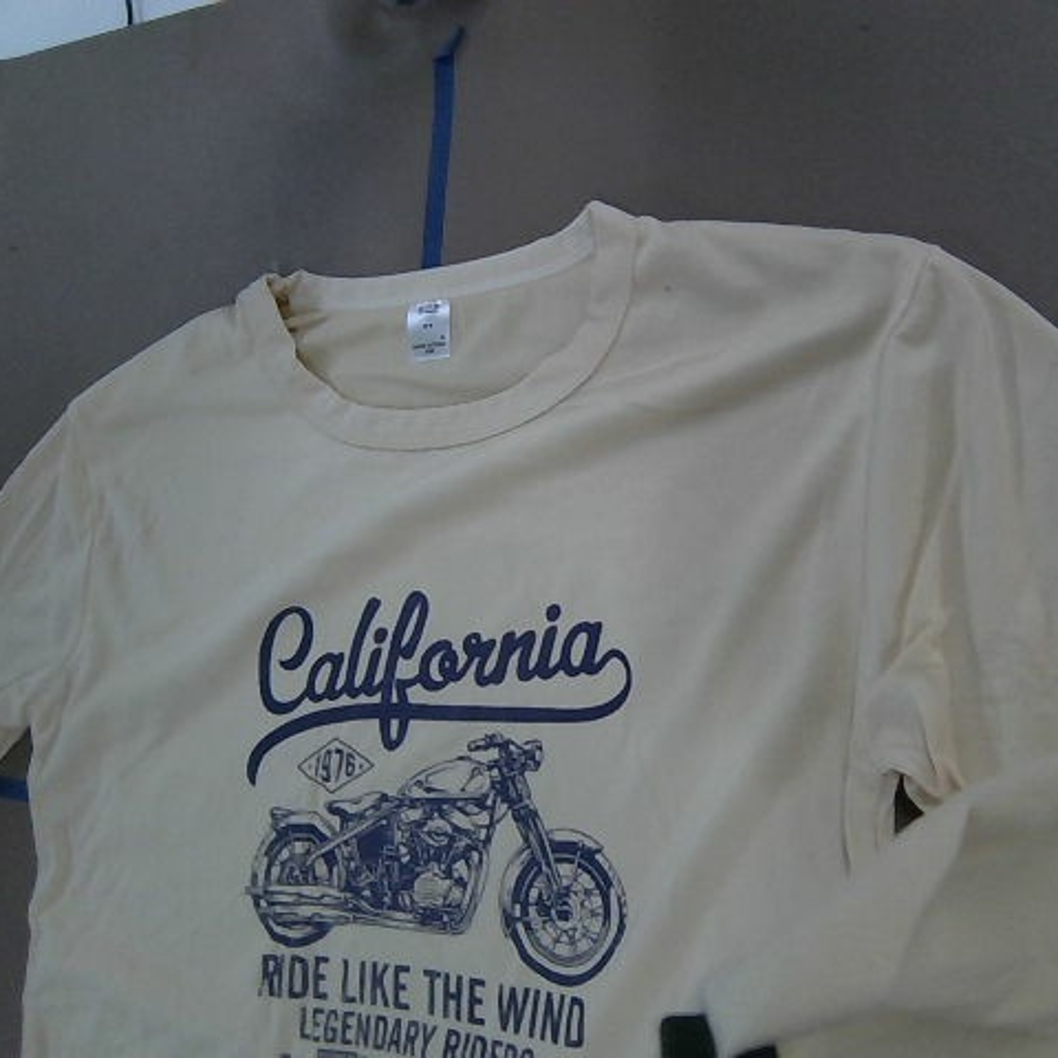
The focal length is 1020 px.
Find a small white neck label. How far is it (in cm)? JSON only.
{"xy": [428, 320], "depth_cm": 44.1}
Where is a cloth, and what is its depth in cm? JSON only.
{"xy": [481, 638], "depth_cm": 40.7}
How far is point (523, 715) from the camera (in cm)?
39.5
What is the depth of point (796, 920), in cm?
34.3
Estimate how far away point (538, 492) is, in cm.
40.7
